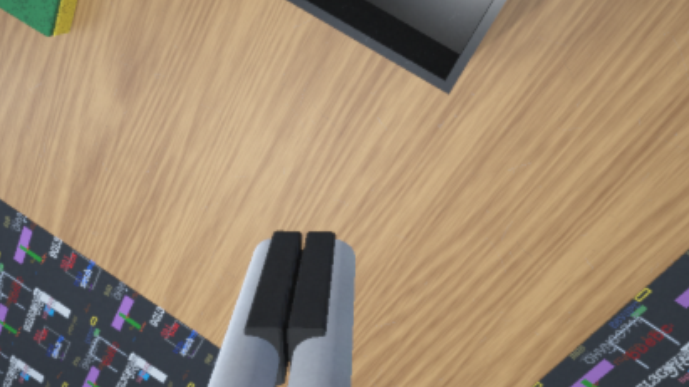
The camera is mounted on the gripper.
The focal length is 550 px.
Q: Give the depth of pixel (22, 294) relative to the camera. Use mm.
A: roughly 1949 millimeters
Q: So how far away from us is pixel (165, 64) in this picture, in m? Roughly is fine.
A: roughly 0.46 meters
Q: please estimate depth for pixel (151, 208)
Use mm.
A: roughly 533 millimeters
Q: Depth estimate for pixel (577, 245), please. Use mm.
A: roughly 423 millimeters
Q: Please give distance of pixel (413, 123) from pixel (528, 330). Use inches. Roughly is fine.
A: roughly 8 inches
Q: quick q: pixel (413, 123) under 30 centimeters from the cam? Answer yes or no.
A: no
